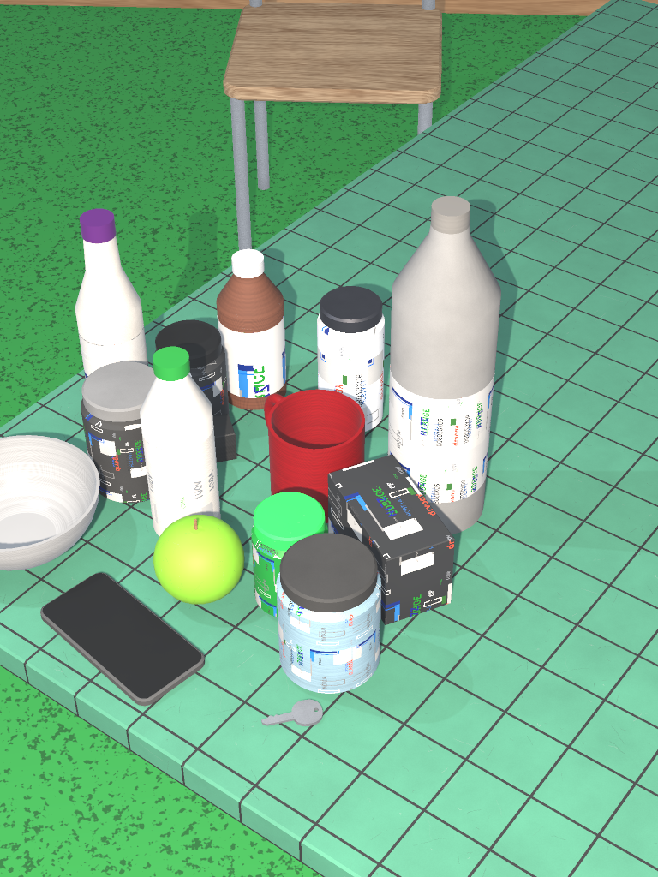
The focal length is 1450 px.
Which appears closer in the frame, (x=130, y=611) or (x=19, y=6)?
(x=130, y=611)

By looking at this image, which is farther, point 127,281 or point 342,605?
point 127,281

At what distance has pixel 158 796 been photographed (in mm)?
2144

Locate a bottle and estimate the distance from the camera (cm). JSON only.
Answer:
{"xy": [178, 443], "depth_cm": 120.0}

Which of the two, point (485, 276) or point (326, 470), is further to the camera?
point (326, 470)

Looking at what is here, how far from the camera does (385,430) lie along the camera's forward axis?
1393mm

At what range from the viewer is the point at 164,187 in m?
3.489

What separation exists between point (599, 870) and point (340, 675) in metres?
0.242

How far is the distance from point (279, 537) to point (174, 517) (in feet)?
0.481

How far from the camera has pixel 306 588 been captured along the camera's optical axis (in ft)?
3.558

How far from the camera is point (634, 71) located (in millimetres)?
1969

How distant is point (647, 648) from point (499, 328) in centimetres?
45.2

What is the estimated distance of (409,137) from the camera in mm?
3666

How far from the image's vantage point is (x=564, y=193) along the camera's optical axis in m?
1.727

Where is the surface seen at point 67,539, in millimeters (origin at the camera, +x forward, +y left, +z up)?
(1214, 220, -84)

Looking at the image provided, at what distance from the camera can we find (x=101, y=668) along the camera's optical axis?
115.9 centimetres

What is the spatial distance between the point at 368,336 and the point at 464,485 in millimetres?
168

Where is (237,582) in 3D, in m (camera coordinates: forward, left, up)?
(1.209, 0.076, -0.121)
